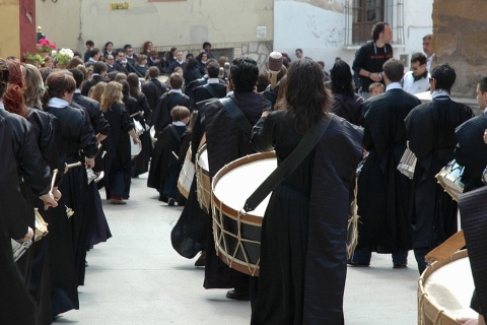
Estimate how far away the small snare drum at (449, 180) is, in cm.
1066.0
